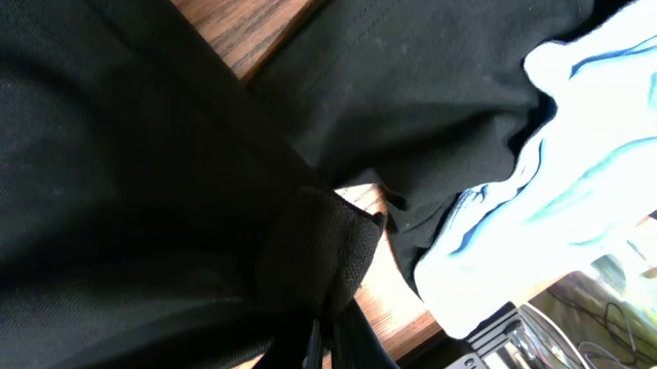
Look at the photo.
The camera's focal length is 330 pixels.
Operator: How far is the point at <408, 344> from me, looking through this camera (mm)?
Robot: approximately 290 millimetres
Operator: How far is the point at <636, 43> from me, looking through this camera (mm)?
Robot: approximately 157 millimetres
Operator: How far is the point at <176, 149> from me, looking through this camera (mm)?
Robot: approximately 131 millimetres
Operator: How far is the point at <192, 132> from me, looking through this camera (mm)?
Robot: approximately 130 millimetres
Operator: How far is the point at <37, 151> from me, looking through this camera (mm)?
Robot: approximately 117 millimetres
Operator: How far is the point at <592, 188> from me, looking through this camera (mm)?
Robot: approximately 211 millimetres
